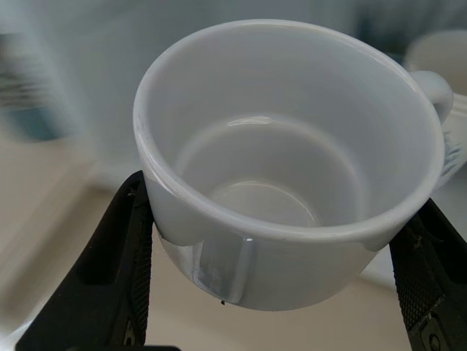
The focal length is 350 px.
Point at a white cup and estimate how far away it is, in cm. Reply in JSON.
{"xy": [289, 133], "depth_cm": 13.1}
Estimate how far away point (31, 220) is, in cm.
36.3
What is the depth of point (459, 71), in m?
0.220
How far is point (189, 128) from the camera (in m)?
0.118
